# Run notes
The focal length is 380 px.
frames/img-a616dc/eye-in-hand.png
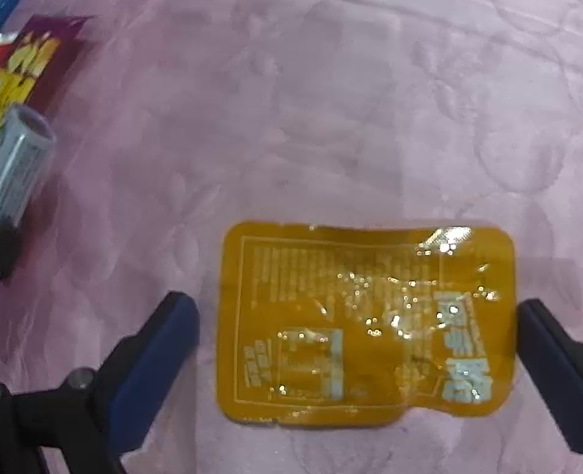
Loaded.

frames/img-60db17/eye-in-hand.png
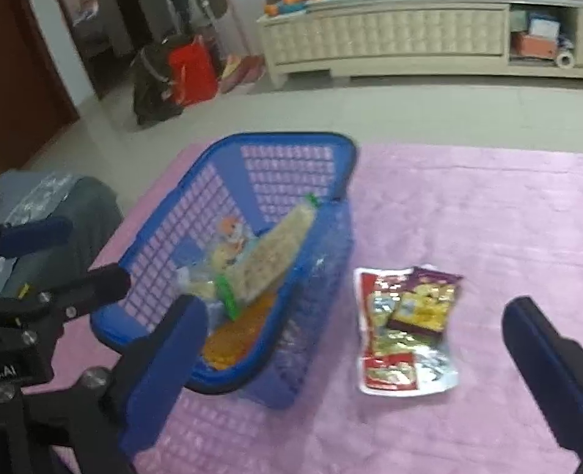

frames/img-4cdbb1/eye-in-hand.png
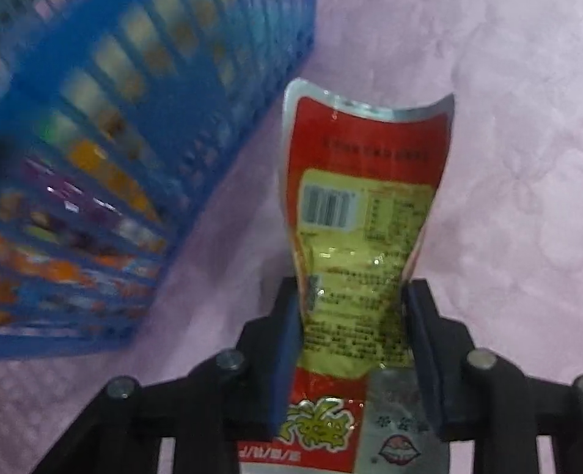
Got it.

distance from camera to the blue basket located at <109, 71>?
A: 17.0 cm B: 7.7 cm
B
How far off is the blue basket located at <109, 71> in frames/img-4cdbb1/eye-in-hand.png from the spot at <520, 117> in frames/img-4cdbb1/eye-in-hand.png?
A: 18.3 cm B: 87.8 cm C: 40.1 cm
A
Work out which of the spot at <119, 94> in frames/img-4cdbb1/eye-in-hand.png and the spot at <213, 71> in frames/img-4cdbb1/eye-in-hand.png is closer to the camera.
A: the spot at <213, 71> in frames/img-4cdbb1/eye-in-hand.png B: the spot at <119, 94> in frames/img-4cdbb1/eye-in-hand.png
B
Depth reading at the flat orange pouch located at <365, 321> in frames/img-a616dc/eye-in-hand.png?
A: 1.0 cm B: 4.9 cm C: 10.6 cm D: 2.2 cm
C
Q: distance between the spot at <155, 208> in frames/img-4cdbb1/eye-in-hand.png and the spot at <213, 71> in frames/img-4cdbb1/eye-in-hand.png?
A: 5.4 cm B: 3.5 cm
A
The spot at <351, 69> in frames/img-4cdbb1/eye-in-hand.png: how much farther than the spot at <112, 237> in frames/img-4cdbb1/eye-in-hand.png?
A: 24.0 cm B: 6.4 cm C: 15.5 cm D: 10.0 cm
B
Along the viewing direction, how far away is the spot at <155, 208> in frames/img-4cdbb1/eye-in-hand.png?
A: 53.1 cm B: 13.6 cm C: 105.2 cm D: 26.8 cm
B
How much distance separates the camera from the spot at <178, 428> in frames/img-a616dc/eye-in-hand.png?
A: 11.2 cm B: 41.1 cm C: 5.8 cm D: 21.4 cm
A
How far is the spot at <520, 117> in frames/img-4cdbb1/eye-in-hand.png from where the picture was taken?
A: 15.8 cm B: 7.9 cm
A
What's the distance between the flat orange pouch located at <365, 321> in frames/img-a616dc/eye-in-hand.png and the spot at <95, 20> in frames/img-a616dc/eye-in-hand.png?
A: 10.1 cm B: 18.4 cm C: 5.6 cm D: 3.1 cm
B
